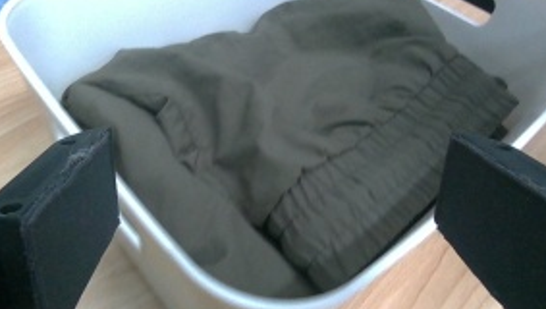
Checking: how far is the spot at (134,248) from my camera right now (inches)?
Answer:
The scene depth at the spot at (134,248) is 7.1 in.
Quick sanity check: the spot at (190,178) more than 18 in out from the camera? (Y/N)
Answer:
N
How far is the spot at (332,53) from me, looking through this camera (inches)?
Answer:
The z-distance from the camera to the spot at (332,53) is 12.1 in.
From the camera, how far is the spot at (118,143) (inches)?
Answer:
The scene depth at the spot at (118,143) is 7.5 in.
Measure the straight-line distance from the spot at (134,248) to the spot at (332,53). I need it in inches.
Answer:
A straight line from the spot at (134,248) to the spot at (332,53) would be 7.8 in long.
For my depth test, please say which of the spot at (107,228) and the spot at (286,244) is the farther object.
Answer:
Ranking the spot at (107,228) and the spot at (286,244) by depth, the farther comes out as the spot at (286,244).
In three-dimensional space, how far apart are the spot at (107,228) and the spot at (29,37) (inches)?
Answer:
The real-world distance between the spot at (107,228) and the spot at (29,37) is approximately 5.8 in.
